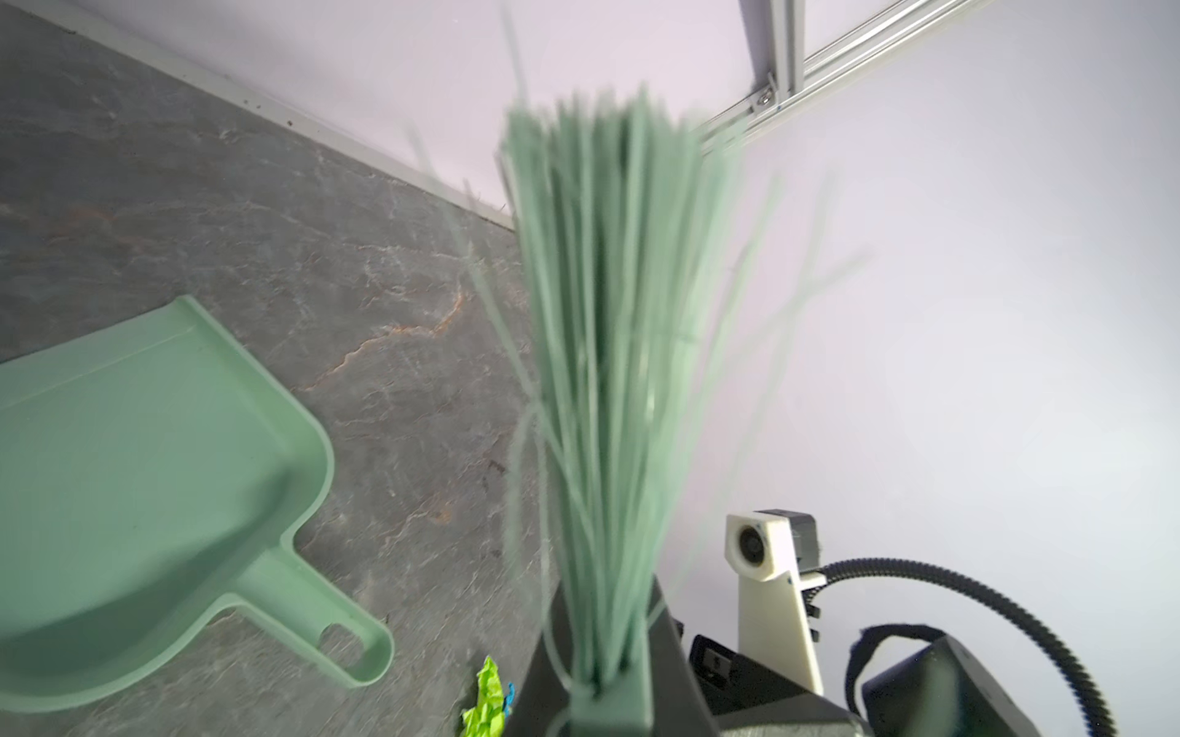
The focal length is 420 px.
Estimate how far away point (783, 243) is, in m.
0.579
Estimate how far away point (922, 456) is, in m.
0.518
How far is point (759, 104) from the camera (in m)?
0.555
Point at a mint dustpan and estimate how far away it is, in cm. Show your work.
Position in the image: (166, 459)
Endpoints: (167, 306), (193, 636)
Span in the image = √((193 - 167)² + (636 - 306)²) = 331 px
Actual span ≈ 15.8 cm
Depth = focal length · actual span / span in the image = 420 · 15.8 / 331 = 20.0 cm
